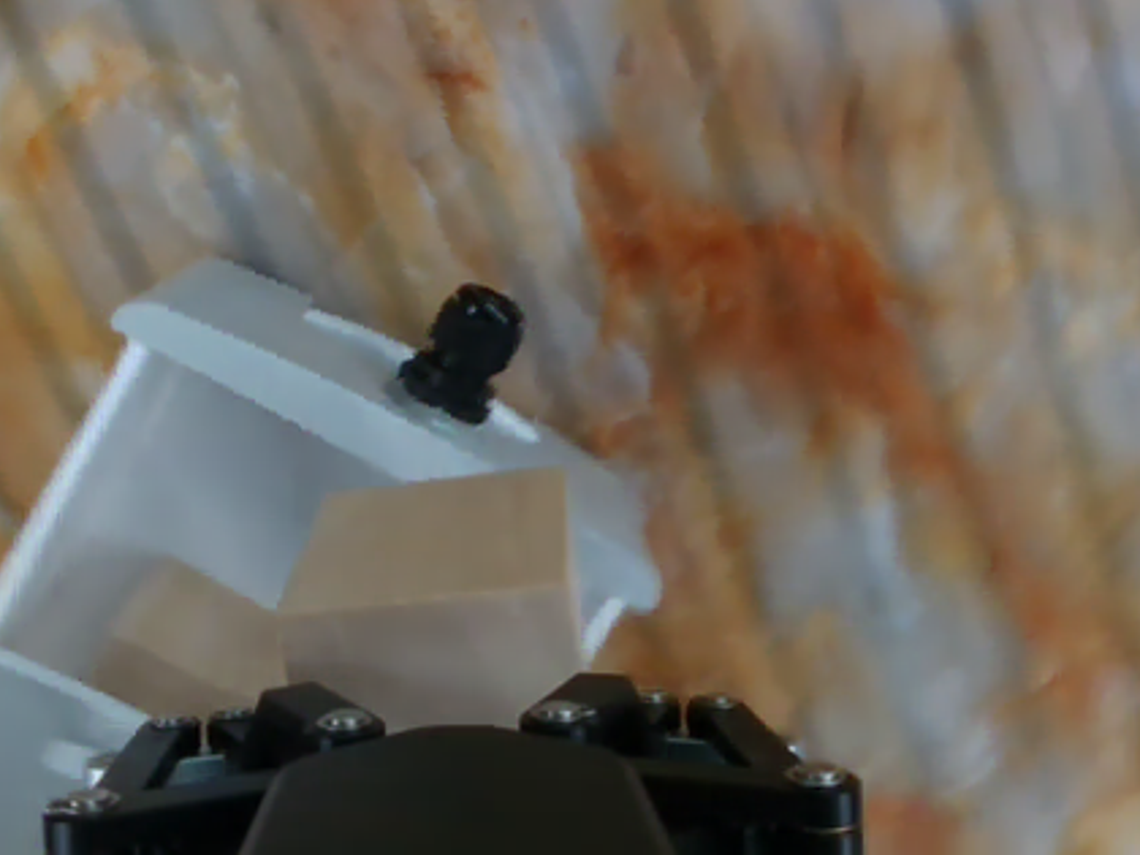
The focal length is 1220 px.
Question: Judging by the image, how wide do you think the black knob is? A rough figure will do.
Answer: Approximately 24 mm

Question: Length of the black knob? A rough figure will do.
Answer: Approximately 36 mm

